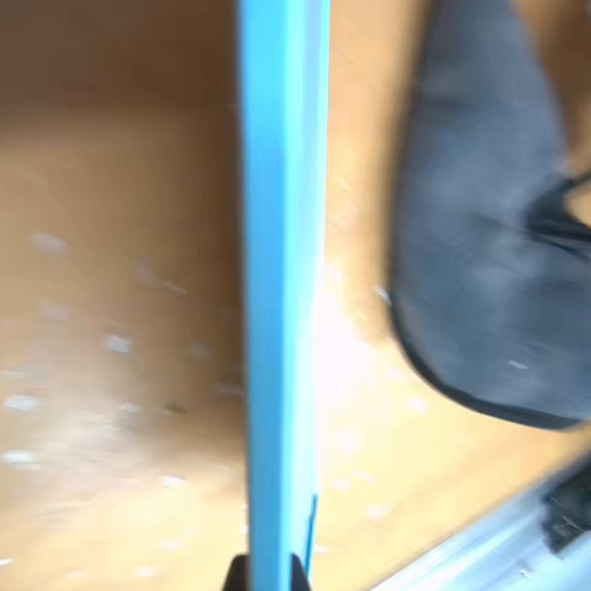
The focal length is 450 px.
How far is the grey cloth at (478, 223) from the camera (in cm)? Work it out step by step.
Real size ≈ 19.6 cm
Opposite edges: (423, 51), (543, 427)
Size in the image = √((543 − 423)² + (427 − 51)²) = 395 px
Distance from the camera = focal length × real size ÷ size in the image = 450 × 19.6 ÷ 395 = 22.3 cm
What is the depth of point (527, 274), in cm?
23.8
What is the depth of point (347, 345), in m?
0.270
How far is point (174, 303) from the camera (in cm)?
22.3
